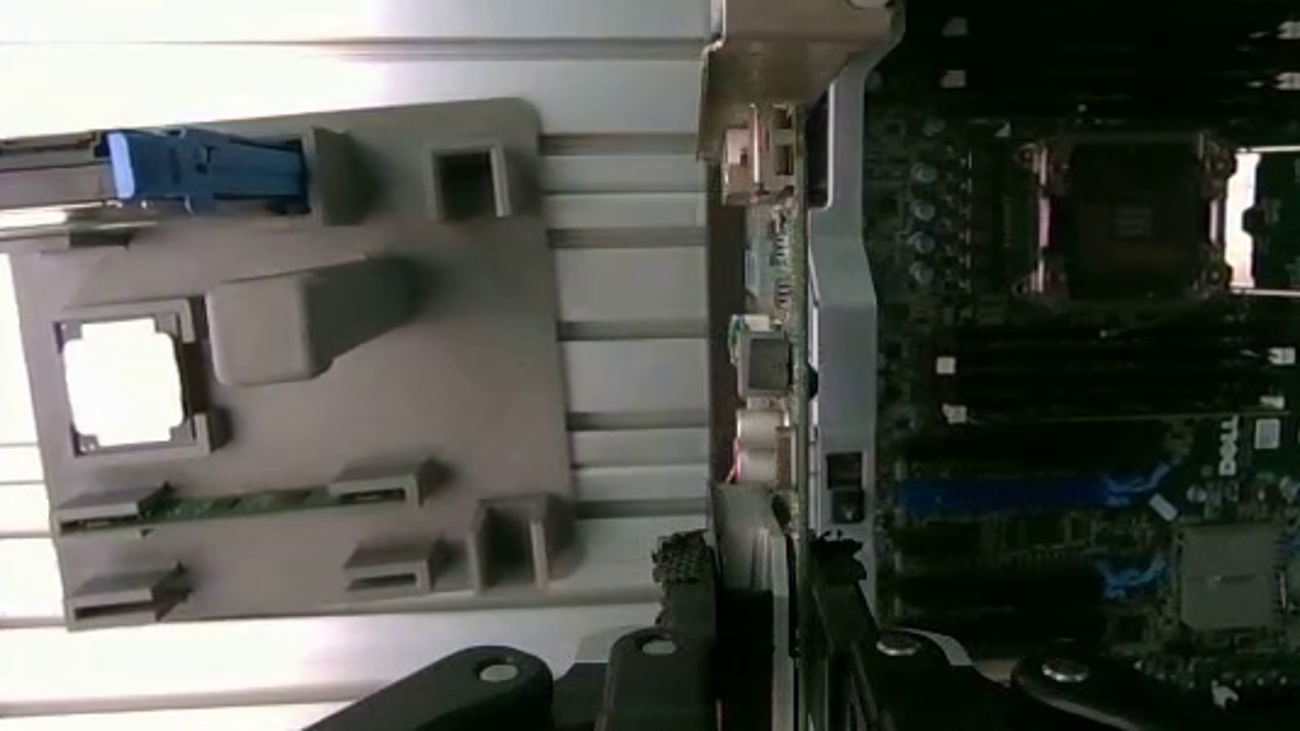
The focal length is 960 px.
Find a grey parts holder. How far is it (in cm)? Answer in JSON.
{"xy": [351, 442], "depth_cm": 40.5}
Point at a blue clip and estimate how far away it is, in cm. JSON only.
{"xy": [188, 164], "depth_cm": 26.2}
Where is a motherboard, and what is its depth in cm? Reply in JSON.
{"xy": [1152, 225], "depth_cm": 40.8}
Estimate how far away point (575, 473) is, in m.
0.42
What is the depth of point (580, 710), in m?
0.10
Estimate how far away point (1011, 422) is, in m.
0.41
